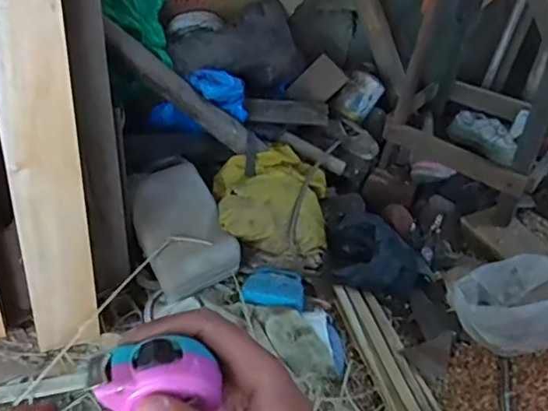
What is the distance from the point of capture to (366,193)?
1.439 meters

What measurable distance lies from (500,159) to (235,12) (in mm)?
830

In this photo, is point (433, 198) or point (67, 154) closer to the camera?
point (67, 154)

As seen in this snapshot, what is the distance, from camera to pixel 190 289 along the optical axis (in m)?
1.100

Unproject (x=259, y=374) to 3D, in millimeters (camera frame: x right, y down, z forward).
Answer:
(-8, 92, 293)

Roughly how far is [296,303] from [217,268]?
0.175 m

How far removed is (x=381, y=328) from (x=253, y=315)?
274 millimetres

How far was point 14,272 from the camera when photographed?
1021mm

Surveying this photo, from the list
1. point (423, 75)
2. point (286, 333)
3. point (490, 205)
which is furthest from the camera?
point (423, 75)

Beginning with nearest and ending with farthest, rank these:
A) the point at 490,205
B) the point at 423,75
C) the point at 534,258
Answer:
the point at 534,258, the point at 490,205, the point at 423,75

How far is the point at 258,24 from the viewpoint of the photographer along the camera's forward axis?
1.260 metres

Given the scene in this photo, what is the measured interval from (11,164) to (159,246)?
34.0cm

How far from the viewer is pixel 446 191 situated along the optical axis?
1.482m

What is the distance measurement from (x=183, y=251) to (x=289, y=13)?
0.649 m

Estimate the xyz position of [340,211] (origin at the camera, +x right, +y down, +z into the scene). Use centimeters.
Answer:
(16.7, 1.5, 136.1)

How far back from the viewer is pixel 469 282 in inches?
42.83

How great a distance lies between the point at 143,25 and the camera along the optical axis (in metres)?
1.137

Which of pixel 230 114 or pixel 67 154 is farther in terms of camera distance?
pixel 230 114

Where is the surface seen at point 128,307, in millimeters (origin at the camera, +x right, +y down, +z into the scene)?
(-301, 212, 1110)

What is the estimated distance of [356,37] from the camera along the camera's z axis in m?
1.601

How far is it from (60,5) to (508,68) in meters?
1.299

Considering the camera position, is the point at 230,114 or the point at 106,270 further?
the point at 230,114

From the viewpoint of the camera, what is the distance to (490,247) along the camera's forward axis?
133.2 cm
